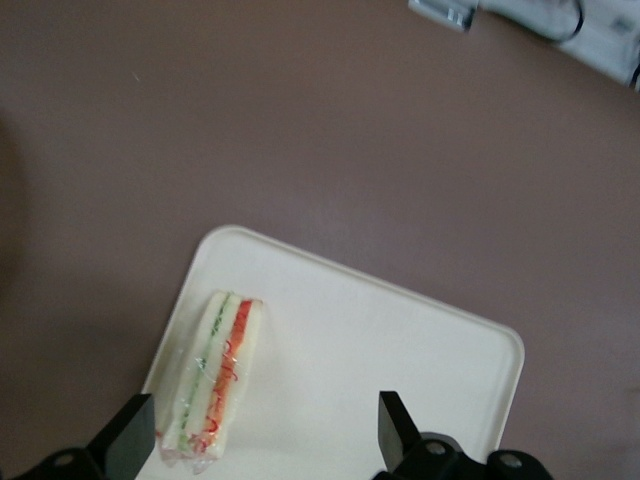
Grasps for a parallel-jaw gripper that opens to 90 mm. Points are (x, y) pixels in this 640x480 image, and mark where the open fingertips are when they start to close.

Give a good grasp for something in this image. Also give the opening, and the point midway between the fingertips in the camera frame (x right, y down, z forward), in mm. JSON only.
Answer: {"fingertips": [[158, 382], [247, 426]], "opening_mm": 78, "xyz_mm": [-93, 125, 301]}

